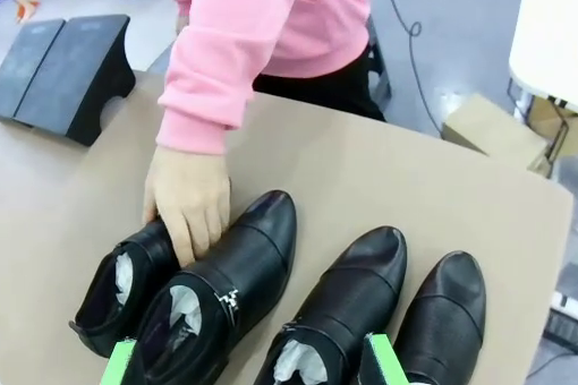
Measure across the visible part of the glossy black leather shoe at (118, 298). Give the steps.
True span ~ 16.4 cm
Endpoints: (88, 347), (164, 226)
Span in the image = sqrt((164 - 88)**2 + (347 - 226)**2) = 143 px
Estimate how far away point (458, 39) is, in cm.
171.3
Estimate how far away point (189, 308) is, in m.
0.388
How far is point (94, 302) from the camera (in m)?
0.437
